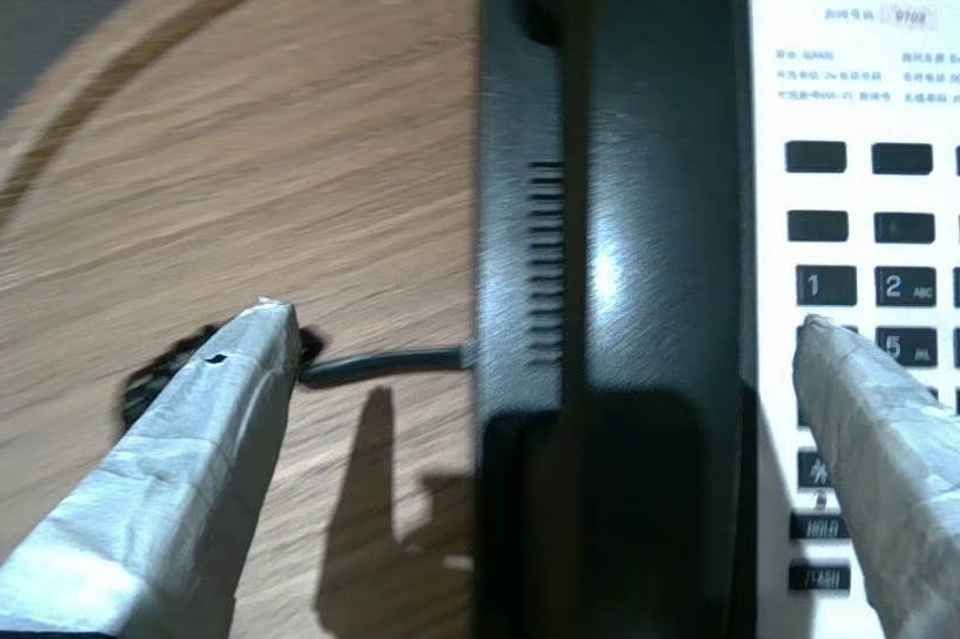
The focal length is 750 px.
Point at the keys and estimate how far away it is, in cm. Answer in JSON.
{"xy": [902, 288], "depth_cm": 18.0}
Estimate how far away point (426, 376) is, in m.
0.214
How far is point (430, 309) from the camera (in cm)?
21.6
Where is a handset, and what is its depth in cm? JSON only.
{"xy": [648, 322], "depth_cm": 16.3}
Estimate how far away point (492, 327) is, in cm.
17.3
